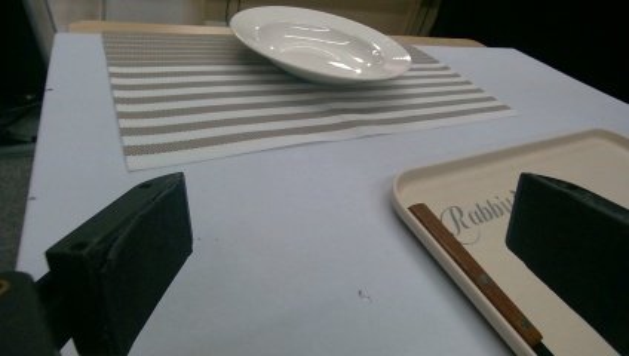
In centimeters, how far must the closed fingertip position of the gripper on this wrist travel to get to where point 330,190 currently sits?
12.1

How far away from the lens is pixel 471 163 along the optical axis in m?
0.28

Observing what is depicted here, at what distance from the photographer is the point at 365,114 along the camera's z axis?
0.33 metres

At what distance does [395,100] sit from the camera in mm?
369

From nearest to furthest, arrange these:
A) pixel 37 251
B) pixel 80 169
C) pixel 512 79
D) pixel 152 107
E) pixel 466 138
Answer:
pixel 37 251 → pixel 80 169 → pixel 152 107 → pixel 466 138 → pixel 512 79

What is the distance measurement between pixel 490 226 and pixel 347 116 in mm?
158

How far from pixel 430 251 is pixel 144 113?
0.23 meters

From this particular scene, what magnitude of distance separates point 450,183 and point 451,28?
1.44m

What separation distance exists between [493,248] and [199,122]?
0.24m

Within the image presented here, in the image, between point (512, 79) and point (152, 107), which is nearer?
point (152, 107)

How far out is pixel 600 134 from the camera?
1.291 feet

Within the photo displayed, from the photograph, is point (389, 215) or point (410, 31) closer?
point (389, 215)

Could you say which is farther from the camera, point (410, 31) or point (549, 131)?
point (410, 31)

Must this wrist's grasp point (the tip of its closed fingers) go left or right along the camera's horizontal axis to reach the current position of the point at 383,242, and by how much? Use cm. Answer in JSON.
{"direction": "right", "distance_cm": 3.4}

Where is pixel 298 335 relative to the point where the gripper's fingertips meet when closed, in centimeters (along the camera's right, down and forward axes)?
(-1.7, 7.3, 4.0)

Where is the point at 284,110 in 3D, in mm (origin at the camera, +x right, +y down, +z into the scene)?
(-29, -63, 301)

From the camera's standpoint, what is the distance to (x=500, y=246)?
0.22 meters

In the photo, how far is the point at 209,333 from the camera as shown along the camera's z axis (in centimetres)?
14.6

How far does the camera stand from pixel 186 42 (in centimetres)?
37.4

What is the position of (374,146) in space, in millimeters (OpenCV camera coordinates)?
(53, -29, 288)

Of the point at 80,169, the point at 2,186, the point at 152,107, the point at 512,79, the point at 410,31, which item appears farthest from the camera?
the point at 410,31

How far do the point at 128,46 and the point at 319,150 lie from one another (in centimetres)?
24.2

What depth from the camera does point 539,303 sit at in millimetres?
193

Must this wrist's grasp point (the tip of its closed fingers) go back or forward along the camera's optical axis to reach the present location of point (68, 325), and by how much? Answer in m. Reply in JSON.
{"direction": "back", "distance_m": 0.055}

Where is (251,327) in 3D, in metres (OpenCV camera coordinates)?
(-0.030, 0.070, 0.151)

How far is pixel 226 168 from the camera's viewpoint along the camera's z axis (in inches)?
8.93

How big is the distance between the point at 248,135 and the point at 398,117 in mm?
164
